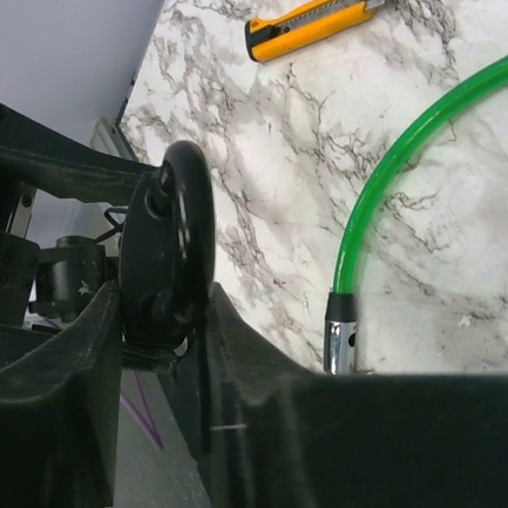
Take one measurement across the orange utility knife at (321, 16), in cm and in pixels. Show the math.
Actual size ≈ 3.0 cm
Edges: (315, 0), (329, 36)
Apparent size = sqrt((329 - 315)^2 + (36 - 0)^2) = 39 px
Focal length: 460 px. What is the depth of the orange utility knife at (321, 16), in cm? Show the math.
Distance from the camera = focal length * actual size / apparent size = 460 * 3.0 / 39 = 35.4 cm
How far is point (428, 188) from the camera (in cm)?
29.0
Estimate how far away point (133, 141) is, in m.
0.625
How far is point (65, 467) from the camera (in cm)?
6.1
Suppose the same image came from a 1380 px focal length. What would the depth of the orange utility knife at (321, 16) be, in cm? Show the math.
Distance from the camera = focal length * actual size / apparent size = 1380 * 3.0 / 39 = 106.2 cm
